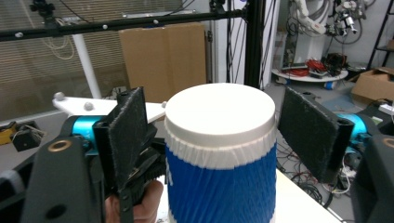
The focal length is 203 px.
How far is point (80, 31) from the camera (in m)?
0.91
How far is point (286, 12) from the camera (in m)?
2.72
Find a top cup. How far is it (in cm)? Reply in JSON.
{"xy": [218, 153], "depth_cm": 7.3}
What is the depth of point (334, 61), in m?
2.71
